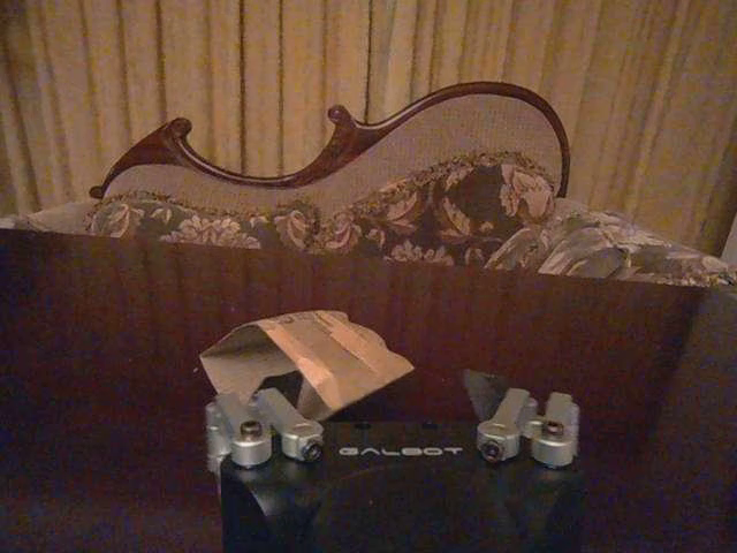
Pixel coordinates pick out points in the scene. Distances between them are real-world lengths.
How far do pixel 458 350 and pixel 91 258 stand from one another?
336 mm

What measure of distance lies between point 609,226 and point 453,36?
3.867ft

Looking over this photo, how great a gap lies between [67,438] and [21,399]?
0.04 m

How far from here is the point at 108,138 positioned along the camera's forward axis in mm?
2127

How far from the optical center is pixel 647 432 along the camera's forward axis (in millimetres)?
233

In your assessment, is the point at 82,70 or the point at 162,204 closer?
the point at 162,204

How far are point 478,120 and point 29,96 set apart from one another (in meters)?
2.02

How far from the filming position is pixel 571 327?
0.35m

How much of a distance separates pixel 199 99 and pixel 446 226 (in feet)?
4.54

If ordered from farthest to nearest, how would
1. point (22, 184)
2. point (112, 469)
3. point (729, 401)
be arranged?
point (22, 184), point (729, 401), point (112, 469)

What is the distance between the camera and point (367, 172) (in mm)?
1549

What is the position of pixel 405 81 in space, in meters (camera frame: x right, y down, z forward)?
(0.185, -0.864, 1.945)

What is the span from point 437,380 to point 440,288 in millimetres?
145

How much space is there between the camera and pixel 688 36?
6.118 ft

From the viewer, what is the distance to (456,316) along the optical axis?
350 mm

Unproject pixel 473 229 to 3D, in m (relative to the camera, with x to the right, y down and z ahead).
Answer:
(0.324, -0.147, 1.319)

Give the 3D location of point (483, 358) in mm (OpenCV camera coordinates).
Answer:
(78, 51, 292)

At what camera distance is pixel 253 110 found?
2.05 metres

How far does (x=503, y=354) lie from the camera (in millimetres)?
298

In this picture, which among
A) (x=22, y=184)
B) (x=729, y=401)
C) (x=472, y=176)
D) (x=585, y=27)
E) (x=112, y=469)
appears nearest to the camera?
(x=112, y=469)

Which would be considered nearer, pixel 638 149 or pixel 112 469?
pixel 112 469

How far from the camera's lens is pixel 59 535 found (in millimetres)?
157

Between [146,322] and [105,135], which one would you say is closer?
[146,322]
